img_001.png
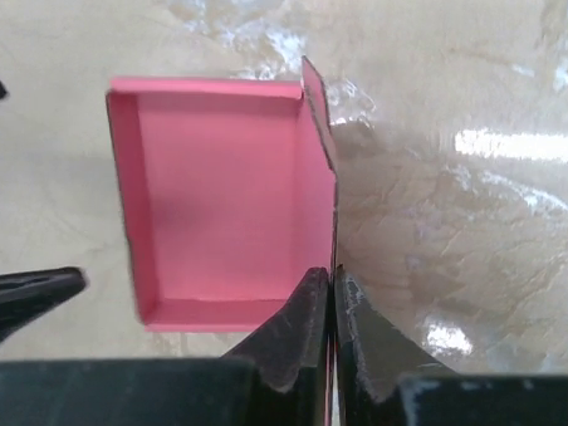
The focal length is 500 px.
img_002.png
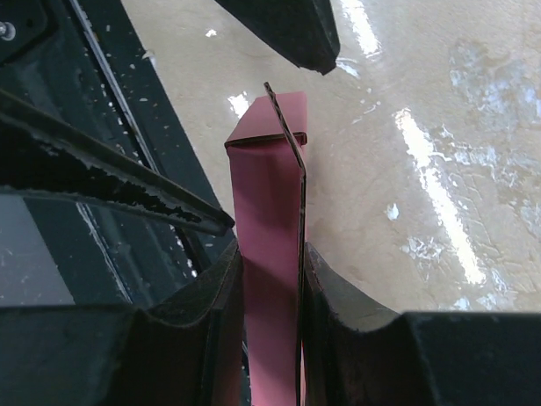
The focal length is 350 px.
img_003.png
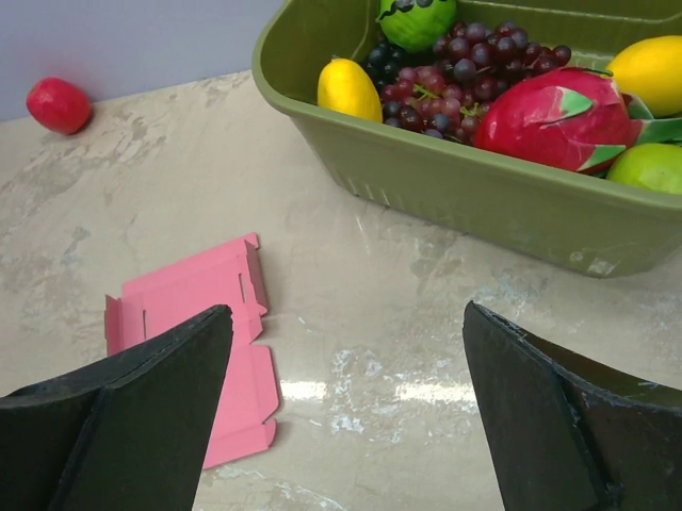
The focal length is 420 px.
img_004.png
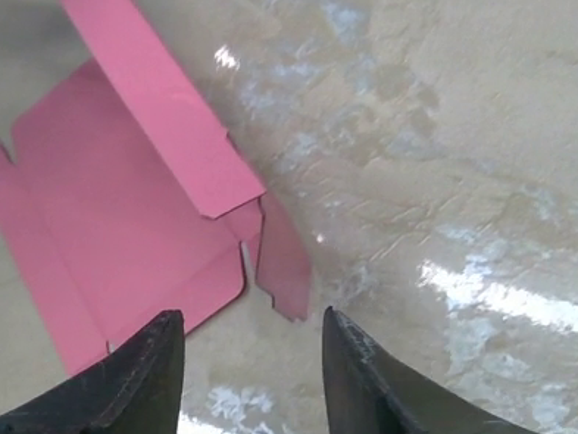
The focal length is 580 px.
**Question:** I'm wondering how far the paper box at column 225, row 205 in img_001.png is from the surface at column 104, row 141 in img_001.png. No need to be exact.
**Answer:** ~5 inches

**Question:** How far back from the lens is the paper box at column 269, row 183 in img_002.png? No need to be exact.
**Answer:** 4 inches from the camera.

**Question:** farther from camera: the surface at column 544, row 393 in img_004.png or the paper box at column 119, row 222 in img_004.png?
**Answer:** I'd go with the paper box at column 119, row 222 in img_004.png.

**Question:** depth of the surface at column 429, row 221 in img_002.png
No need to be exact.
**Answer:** 9 inches, roughly.

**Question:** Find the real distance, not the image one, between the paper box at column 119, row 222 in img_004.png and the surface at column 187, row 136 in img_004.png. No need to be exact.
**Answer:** Looks like 5 inches.

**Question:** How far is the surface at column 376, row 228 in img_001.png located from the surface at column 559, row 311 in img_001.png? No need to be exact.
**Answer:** I'd say 4 inches.

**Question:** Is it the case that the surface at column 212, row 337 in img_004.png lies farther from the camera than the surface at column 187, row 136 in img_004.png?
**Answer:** Yes

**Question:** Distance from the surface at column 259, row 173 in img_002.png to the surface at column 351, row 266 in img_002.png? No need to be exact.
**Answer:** ~6 inches

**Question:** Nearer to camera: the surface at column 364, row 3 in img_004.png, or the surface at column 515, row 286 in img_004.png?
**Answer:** The surface at column 515, row 286 in img_004.png, it seems.

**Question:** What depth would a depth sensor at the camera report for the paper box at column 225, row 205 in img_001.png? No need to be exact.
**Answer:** Somewhere near 10 inches.

